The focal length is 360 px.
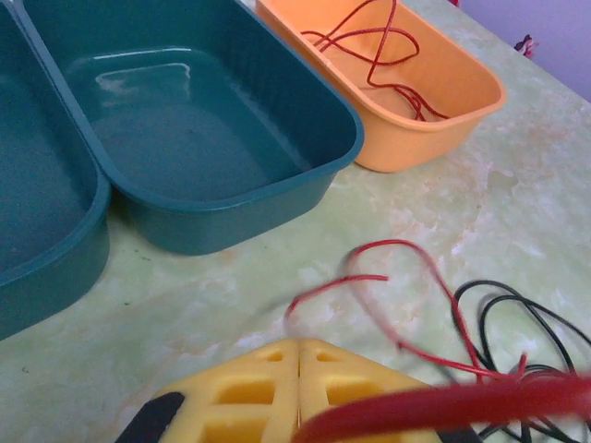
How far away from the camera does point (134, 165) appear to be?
0.839ft

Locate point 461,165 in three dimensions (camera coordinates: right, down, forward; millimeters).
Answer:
(160, -54, 349)

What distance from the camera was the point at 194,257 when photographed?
231mm

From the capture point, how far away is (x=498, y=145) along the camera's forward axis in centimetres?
38.4

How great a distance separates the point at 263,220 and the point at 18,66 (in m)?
0.218

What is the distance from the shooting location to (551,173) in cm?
37.4

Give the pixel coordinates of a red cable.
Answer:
[411, 247]

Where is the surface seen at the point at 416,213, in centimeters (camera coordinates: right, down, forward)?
(10.0, -0.6, 29.7)

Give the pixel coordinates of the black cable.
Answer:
(517, 300)

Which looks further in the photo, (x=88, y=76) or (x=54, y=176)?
(x=88, y=76)

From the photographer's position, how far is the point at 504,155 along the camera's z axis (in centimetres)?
37.6

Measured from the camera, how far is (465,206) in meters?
0.316

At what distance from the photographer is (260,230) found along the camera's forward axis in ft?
0.761

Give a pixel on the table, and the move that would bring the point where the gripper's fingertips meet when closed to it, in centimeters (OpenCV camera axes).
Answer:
(517, 194), offset (21.0, -5.5, 24.6)

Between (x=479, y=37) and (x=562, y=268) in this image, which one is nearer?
(x=562, y=268)

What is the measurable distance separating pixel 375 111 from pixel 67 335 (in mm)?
233

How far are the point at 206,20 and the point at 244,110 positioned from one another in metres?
0.095

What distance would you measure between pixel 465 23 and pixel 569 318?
0.501 meters

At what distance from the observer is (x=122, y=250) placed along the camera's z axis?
8.76 inches

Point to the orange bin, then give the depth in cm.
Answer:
[434,138], 28.1 cm

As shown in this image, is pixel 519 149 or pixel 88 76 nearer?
pixel 88 76
